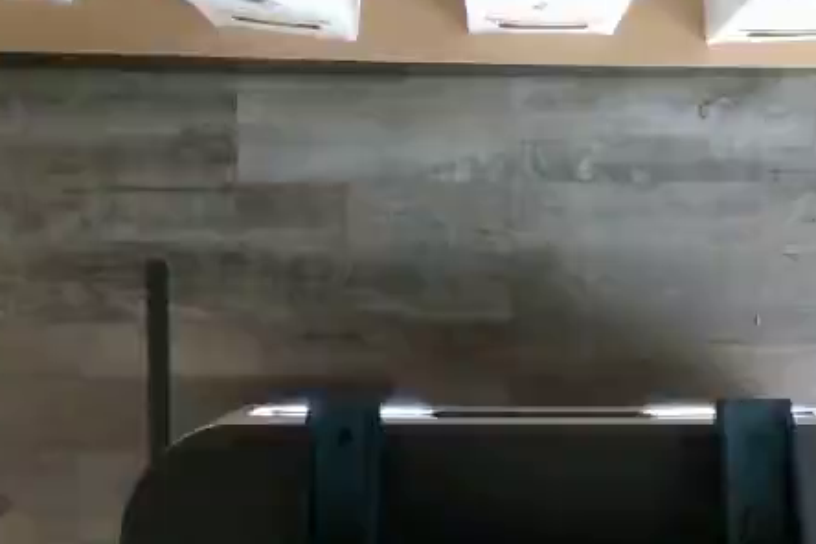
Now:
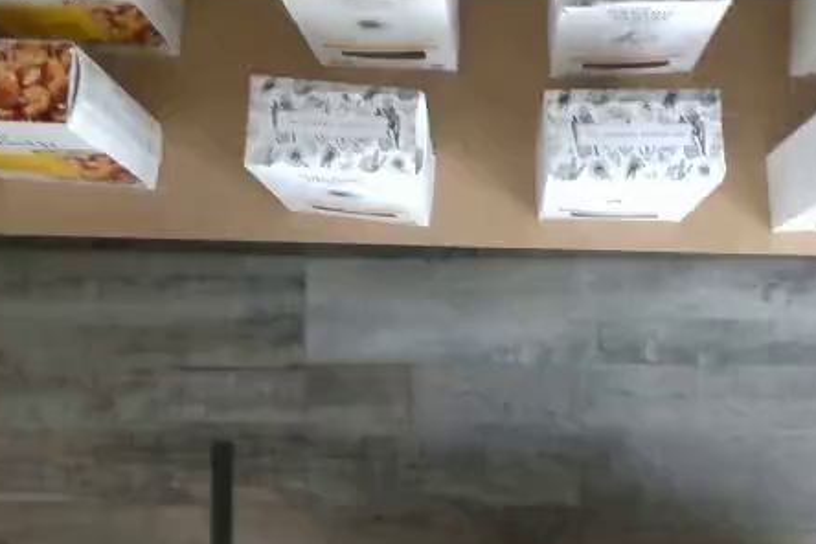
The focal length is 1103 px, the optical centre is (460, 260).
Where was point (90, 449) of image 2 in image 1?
[25, 269]
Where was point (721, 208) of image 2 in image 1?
[656, 20]
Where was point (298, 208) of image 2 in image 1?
[222, 22]
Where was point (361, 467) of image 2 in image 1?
[296, 286]
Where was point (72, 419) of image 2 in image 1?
[5, 240]
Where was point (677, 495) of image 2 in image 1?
[607, 310]
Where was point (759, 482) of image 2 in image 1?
[688, 297]
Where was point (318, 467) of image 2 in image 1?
[254, 286]
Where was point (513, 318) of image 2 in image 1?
[447, 137]
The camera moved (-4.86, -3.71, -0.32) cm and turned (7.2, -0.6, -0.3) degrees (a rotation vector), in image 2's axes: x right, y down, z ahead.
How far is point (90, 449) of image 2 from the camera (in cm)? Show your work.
Same point in image 1: (25, 269)
Lens distortion: small
With the camera's turn undone = (25, 269) rotated by (-7.2, 0.6, 0.3) degrees = (34, 406)
Disparity in x = 34 − 90 = -56 px
Pixels from centre = 34 − 460 = -426 px
Depth = (focal length × move right − pixels from centre × move ahead) / disparity = (1103 × (-4.86) − (-426) × (-0.32)) / (-56) = (-5360.58 − 136.32) / (-56) = -5496.9 / (-56) = 98.2 cm
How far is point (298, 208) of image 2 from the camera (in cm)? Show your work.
Same point in image 1: (222, 22)
Lens distortion: small
With the camera's turn undone = (222, 22) rotated by (-7.2, 0.6, 0.3) degrees = (239, 163)
Disparity in x = 239 − 298 = -59 px
Pixels from centre = 239 − 460 = -221 px
Depth = (focal length × move right − pixels from centre × move ahead) / disparity = (1103 × (-4.86) − (-221) × (-0.32)) / (-59) = (-5360.58 − 70.72) / (-59) = -5431.3 / (-59) = 92.1 cm
